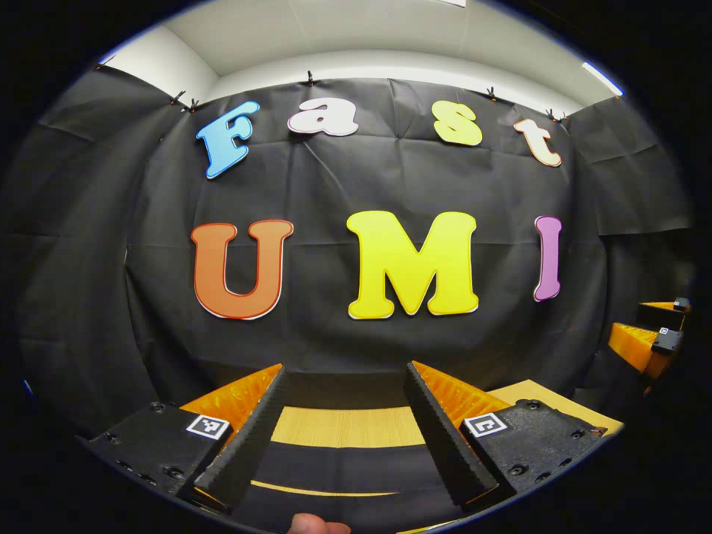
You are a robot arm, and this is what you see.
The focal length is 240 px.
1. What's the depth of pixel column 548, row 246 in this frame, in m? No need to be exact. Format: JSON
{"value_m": 0.52}
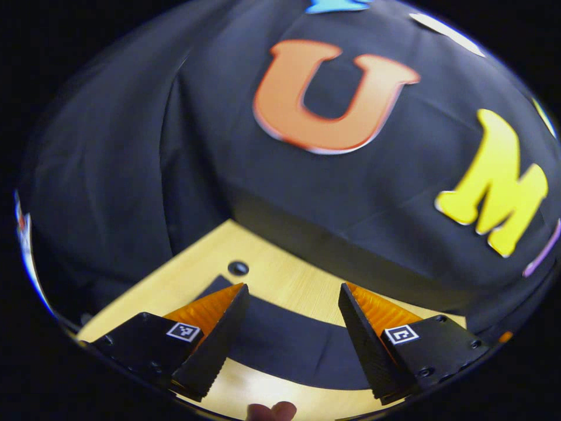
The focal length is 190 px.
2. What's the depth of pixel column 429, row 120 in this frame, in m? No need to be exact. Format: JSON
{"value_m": 0.16}
